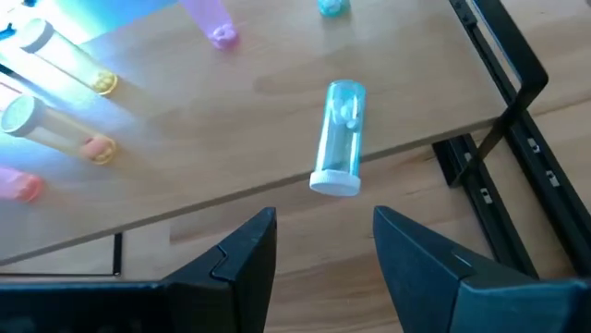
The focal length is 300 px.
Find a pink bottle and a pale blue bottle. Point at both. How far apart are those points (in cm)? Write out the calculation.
Pink bottle: pixel (21, 184), depth: about 23.0 cm
Pale blue bottle: pixel (335, 180), depth: about 15.6 cm
Offset in the image plane: about 23.6 cm
Depth offset = 23.0 - 15.6 = 7.4 cm
Distance = sqrt(offset in the image plane^2 + depth offset^2) = sqrt(23.6^2 + 7.4^2) = 24.7 cm
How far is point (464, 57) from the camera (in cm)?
17.7
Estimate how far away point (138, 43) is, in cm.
27.5
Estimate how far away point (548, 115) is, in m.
0.291
